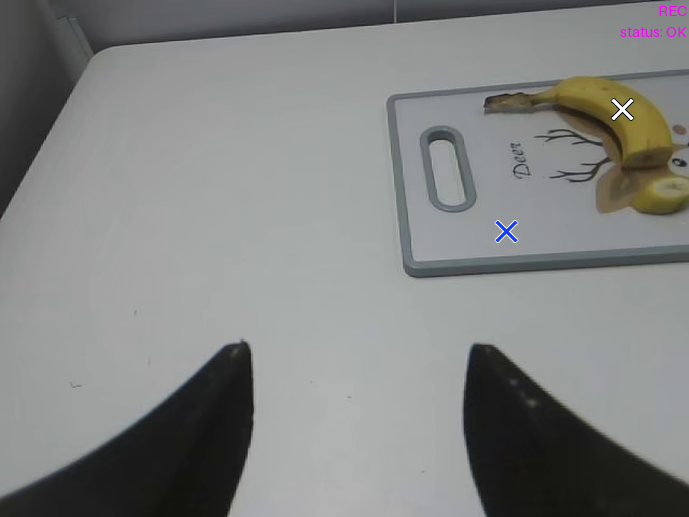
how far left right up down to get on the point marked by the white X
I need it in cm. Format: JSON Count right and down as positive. {"right_cm": 23.2, "down_cm": -1.8}
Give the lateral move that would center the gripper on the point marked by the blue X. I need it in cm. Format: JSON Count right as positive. {"right_cm": 12.3}
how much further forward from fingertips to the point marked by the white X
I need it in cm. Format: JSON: {"answer_cm": 37.0}
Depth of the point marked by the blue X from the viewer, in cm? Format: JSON {"answer_cm": 42.2}
